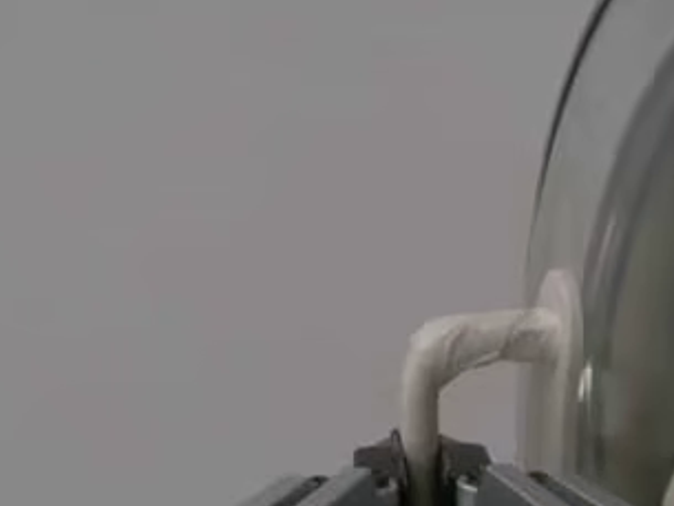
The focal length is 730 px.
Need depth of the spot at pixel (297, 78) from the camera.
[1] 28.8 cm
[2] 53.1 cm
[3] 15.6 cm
2
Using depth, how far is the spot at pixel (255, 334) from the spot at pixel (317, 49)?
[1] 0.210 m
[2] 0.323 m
1
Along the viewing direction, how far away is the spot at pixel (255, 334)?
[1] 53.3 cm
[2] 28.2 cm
1
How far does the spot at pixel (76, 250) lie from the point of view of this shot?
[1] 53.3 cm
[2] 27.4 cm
1
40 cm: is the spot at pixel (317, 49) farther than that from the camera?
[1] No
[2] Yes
2
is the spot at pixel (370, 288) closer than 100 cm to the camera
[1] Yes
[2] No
1
